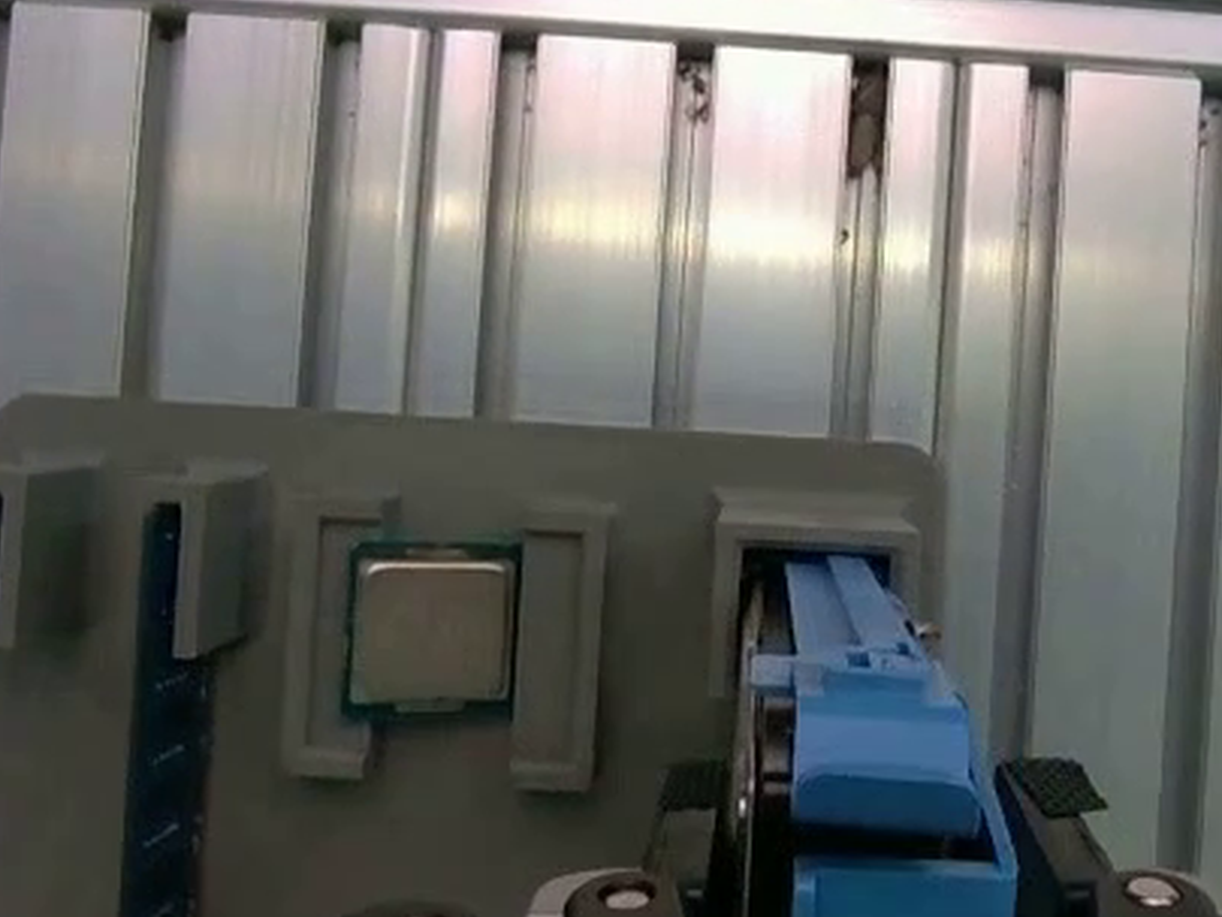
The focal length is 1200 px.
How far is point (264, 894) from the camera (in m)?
0.25
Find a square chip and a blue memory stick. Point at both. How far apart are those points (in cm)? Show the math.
Square chip: at (429, 628), depth ≈ 24.7 cm
Blue memory stick: at (170, 821), depth ≈ 24.2 cm
Gap across the image ≈ 6.5 cm
Depth gap = 24.7 - 24.2 = 0.5 cm
Distance = √(gap across the image² + depth gap²) = √(6.5² + 0.5²) = 6.5 cm
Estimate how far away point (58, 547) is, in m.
0.24
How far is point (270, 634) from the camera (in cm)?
25.6
